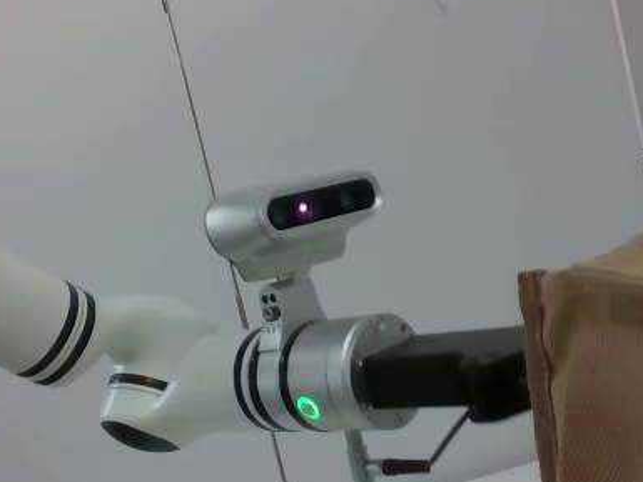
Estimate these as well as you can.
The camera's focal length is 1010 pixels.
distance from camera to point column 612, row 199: 37.8 in
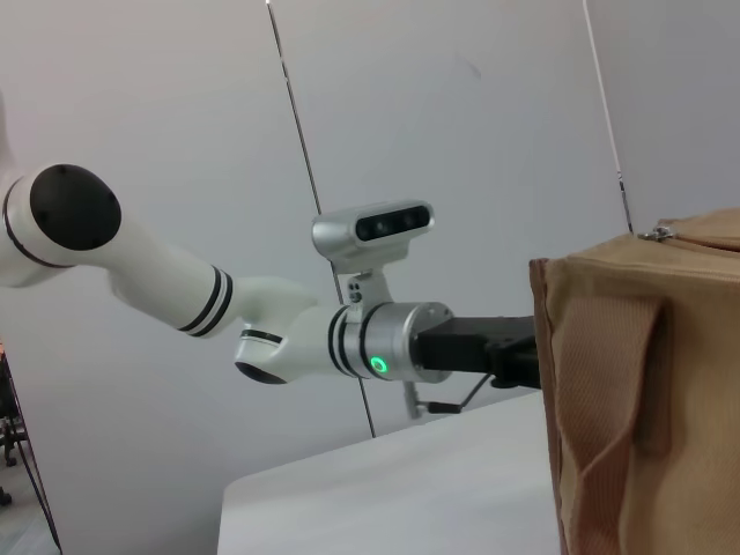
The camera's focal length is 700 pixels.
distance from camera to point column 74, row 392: 32.7 in
